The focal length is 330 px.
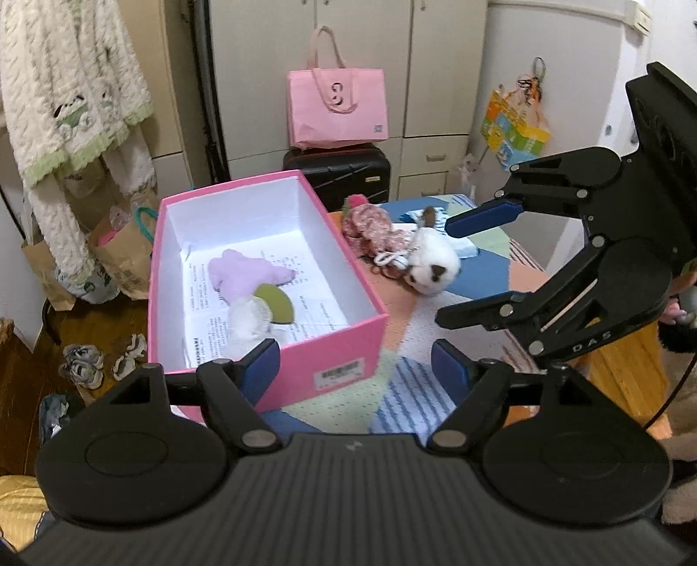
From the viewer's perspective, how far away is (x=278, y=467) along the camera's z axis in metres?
0.05

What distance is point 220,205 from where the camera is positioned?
1.428ft

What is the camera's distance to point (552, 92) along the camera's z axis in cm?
80.3

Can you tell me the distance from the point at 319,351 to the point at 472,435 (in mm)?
207

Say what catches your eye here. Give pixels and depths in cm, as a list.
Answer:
- pink floral fabric doll (370, 224): 43.3 cm
- white panda-faced plush (431, 264): 38.7 cm
- pink cardboard box (349, 338): 26.3 cm

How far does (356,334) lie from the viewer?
0.863 ft

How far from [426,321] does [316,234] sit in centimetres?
18.2

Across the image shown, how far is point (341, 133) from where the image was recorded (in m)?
0.99

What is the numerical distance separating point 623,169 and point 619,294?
3.53 inches

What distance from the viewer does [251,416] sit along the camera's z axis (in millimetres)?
69

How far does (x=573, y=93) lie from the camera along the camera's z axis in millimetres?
717

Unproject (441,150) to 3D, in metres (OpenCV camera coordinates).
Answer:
(0.402, -0.522, 1.347)

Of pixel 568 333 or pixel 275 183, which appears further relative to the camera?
pixel 275 183

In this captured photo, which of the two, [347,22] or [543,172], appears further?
[347,22]

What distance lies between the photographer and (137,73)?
0.72 metres

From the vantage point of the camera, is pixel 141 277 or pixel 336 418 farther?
pixel 141 277

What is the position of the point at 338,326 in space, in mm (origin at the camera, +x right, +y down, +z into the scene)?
(-16, 69, 384)

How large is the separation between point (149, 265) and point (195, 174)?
0.44 meters
